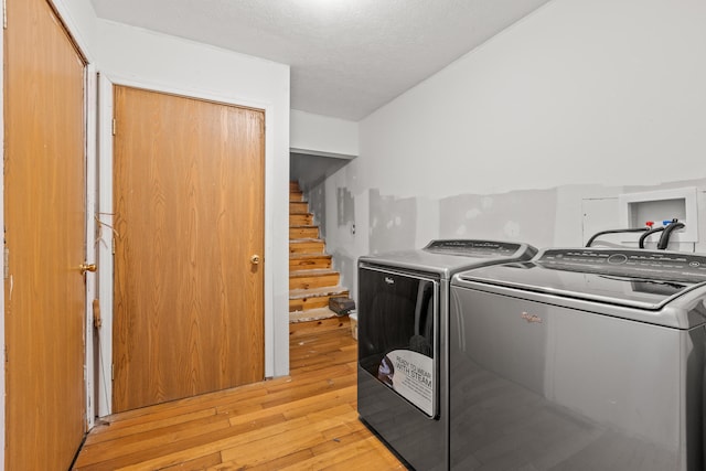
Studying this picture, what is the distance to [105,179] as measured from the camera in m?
1.89

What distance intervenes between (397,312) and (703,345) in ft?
3.35

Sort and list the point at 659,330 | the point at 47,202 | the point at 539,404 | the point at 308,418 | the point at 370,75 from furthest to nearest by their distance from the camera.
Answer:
the point at 370,75
the point at 308,418
the point at 47,202
the point at 539,404
the point at 659,330

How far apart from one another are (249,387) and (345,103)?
8.31 feet

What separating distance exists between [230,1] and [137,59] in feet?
2.36

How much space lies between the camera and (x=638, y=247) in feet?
4.66

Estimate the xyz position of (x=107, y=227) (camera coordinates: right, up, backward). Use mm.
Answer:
(-1431, 45, -1911)

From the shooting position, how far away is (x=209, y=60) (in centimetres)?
218

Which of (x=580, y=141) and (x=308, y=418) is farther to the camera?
(x=308, y=418)

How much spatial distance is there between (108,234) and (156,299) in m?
0.47

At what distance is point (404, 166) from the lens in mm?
2875

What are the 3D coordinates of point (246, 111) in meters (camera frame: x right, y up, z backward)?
(-0.75, 0.87, -2.30)

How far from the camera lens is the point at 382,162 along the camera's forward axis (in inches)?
125

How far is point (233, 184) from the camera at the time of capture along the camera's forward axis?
88.4 inches

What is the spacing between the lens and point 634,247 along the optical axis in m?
1.44

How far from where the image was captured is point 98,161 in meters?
1.87

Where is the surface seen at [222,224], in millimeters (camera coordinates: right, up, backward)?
(-883, 75, -2215)

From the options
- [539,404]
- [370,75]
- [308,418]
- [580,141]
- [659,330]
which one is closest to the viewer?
[659,330]

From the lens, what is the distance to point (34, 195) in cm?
114

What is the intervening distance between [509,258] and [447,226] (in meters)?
0.91

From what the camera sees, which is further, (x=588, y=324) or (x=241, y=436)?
(x=241, y=436)

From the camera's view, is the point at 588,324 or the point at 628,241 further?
the point at 628,241

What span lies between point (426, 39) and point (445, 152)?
0.76m
